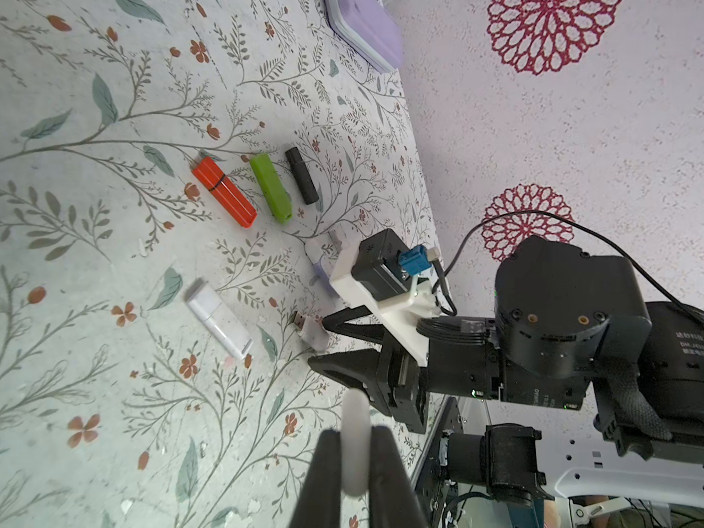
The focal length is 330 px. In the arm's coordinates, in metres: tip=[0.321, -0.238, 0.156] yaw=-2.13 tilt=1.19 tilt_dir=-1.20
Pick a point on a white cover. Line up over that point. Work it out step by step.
White cover: at (355, 424)
Where the gripper would land: (123, 422)
Error right in the image ≈ -0.010 m (measured parallel to the ground, though from here the point appears right of the landing spot)
Error up in the image ≈ 0.005 m
Image right, in the arm's axes = (cos(yaw), sin(yaw)) = (cos(-2.13), sin(-2.13)) = (-0.531, -0.848)
Image up, in the arm's axes = (-sin(yaw), cos(yaw)) = (0.848, -0.531)
Move = error right × image right + error up × image up = -0.010 × (-0.531, -0.848) + 0.005 × (0.848, -0.531) = (0.010, 0.006) m
Target = tip + move = (0.321, -0.238) + (0.010, 0.006) = (0.331, -0.232) m
Distance to move = √(0.010² + 0.006²) = 0.012 m
Lined up before moving (within 0.02 m)? 0.012 < 0.02, so yes
